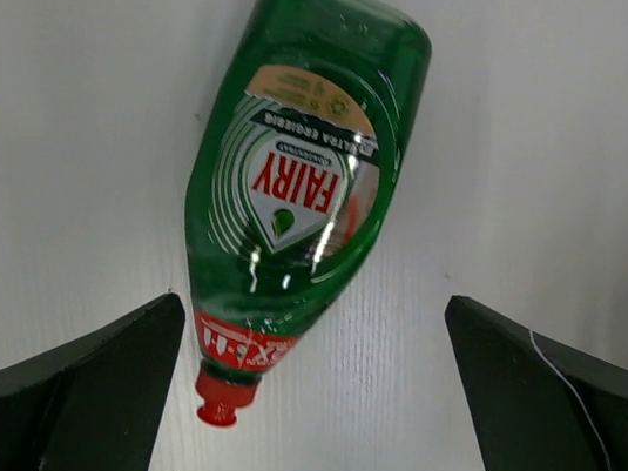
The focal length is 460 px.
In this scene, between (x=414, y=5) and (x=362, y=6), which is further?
(x=414, y=5)

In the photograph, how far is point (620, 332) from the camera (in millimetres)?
277

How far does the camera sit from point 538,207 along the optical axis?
0.862 feet

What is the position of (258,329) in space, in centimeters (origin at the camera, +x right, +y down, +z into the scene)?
(-2.4, 4.1, 20.0)

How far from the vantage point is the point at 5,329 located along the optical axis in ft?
0.770

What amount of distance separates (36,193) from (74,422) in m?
0.184

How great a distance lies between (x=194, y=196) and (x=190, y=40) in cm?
8.6

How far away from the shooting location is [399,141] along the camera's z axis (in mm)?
209

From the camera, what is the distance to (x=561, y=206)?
0.265 m

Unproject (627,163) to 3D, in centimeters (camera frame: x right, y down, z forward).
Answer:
(18.7, -4.3, 26.7)

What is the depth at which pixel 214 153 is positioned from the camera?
0.202 m

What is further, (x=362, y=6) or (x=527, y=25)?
(x=527, y=25)

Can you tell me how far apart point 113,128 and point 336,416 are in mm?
197

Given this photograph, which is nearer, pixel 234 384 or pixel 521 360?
pixel 521 360

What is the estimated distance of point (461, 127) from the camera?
25.4 cm

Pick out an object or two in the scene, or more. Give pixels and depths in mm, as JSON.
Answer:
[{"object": "green red-capped bottle", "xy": [298, 186], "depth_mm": 201}]

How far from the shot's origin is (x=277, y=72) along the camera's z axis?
196 mm

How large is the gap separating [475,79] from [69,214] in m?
0.227
